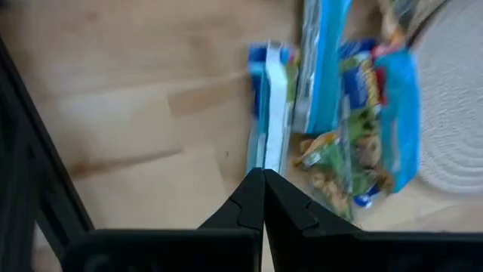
Operator: how far the light blue bar at x=266, y=106 from gripper fingers
A: 453 mm B: 243 mm C: 131 mm D: 70 mm
Robot: D: 70 mm
